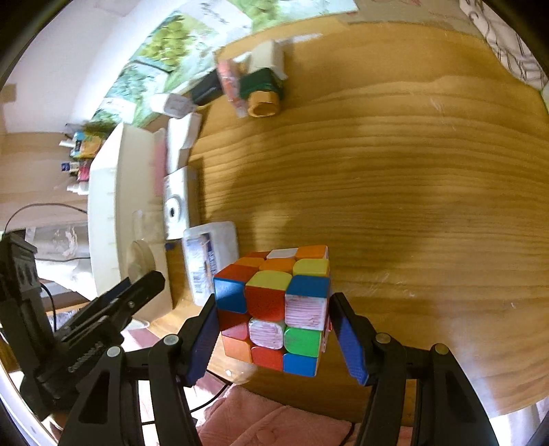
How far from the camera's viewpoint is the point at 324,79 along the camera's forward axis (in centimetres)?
15.9

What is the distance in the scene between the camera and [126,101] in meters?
0.329

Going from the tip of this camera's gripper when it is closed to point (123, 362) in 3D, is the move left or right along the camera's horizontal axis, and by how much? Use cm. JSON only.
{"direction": "left", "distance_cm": 6.1}

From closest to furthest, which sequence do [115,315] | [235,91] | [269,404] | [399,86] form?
[115,315]
[399,86]
[235,91]
[269,404]

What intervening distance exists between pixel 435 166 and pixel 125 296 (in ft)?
0.835

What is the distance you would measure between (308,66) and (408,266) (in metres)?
0.218

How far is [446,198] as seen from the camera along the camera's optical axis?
0.412ft

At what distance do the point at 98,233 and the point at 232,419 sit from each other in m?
0.448

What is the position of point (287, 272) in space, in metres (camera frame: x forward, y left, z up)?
(0.104, -0.005, -0.015)

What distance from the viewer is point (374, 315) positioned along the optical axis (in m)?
0.163

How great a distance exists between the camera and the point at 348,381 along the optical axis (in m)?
0.177

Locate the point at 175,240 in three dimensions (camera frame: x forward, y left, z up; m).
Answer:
(0.279, 0.147, 0.003)

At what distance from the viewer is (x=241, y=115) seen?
19.3cm

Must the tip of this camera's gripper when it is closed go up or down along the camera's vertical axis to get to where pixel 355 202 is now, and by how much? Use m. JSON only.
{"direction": "up", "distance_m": 0.069}

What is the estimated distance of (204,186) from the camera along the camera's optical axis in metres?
0.243

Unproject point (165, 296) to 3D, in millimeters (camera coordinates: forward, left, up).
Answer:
(283, 172, -83)

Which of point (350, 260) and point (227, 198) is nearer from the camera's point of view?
point (350, 260)

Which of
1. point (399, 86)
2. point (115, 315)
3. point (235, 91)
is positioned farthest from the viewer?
point (235, 91)

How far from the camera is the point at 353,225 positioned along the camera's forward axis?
0.167m

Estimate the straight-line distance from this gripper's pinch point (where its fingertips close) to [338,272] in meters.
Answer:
0.070

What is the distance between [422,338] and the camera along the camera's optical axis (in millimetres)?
141

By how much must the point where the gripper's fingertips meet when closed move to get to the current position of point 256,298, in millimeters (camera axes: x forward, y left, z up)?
(-38, 11, 12)

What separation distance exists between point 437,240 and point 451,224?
0.019 metres

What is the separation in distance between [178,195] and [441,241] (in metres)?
0.279

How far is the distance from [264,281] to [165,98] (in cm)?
27.1

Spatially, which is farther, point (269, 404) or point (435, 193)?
point (269, 404)

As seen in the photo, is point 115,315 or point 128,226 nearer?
point 115,315
